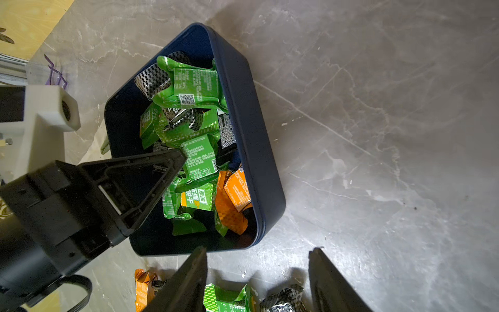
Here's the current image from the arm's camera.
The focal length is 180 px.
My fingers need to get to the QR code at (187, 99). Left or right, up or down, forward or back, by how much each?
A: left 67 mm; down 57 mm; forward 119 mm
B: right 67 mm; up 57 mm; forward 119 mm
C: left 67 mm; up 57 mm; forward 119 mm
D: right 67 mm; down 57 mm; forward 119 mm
C

